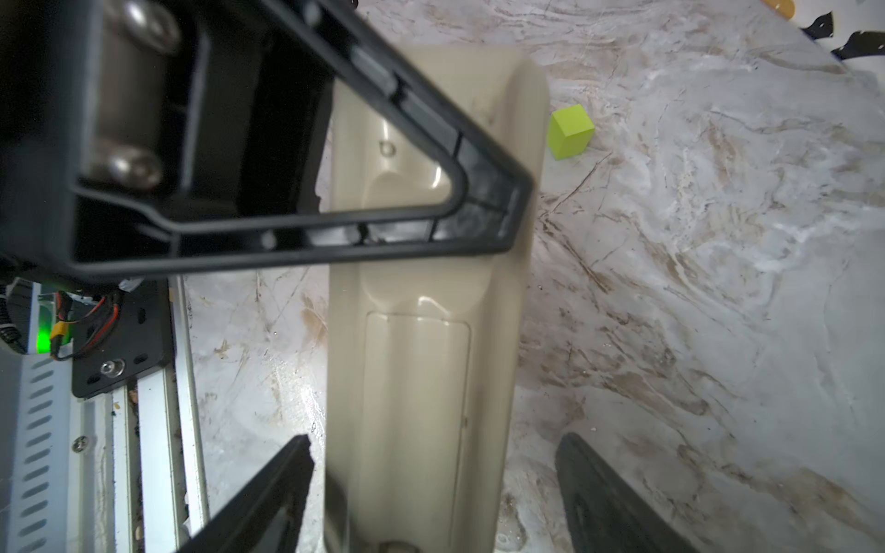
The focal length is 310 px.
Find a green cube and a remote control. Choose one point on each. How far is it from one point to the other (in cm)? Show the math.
Green cube: at (570, 132), depth ≈ 28.1 cm
Remote control: at (421, 383), depth ≈ 7.1 cm
Difference across the image ≈ 18.9 cm
Depth difference = 28.1 - 7.1 = 21.0 cm
Total distance = sqrt(difference across the image^2 + depth difference^2) = sqrt(18.9^2 + 21.0^2) = 28.3 cm
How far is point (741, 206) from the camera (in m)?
0.280
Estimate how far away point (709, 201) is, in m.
0.283
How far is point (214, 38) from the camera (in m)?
0.053
